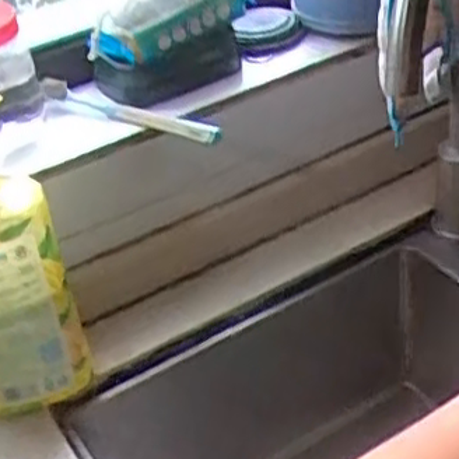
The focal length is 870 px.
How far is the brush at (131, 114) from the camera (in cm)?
75.7
